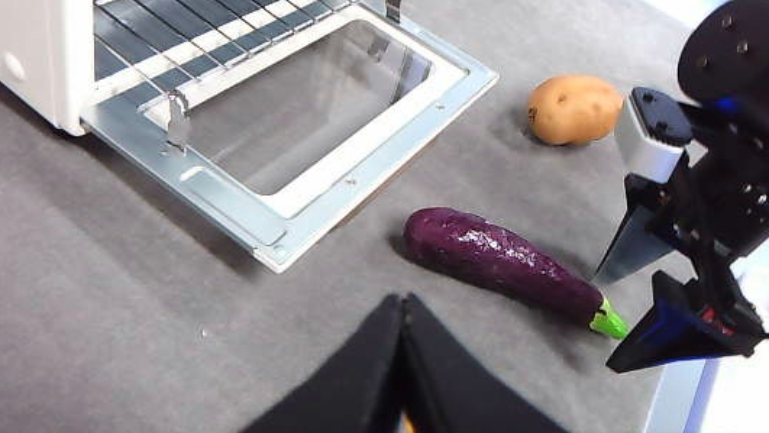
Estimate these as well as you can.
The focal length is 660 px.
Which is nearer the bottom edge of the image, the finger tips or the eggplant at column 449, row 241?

the finger tips

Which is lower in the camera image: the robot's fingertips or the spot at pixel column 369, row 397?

the spot at pixel column 369, row 397

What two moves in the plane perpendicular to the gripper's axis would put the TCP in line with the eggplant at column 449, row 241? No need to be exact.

right by 32 millimetres, down by 120 millimetres

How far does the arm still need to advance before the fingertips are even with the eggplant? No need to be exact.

295 millimetres

